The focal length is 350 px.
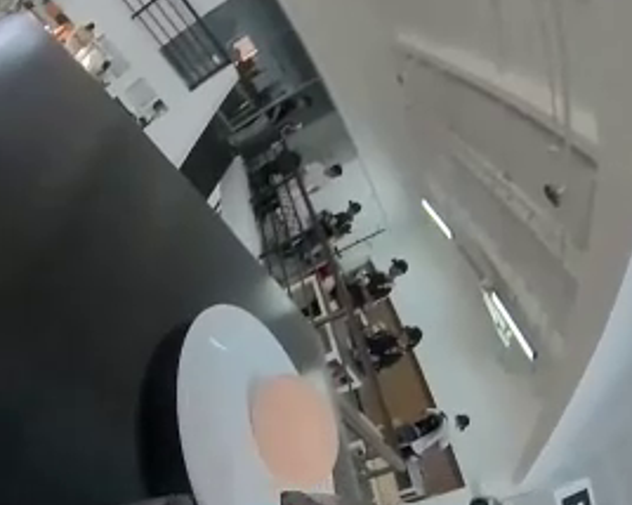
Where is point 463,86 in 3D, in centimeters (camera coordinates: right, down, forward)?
(169.6, -190.3, 403.6)

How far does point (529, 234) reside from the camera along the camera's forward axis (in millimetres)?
3977

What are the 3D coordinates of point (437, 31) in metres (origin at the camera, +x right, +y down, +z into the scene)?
(1.421, -2.496, 3.914)

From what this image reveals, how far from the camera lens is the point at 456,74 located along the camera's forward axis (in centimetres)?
397.7

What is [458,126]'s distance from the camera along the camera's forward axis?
14.763 ft

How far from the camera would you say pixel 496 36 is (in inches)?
126.01

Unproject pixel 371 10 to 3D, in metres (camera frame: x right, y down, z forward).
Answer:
(0.792, -3.075, 4.377)

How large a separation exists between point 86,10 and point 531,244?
19.515ft

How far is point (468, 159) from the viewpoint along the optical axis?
4508 millimetres

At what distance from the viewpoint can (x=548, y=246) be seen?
368.4cm

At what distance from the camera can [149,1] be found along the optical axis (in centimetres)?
433.0

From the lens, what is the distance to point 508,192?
4055 mm

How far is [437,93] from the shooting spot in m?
4.54
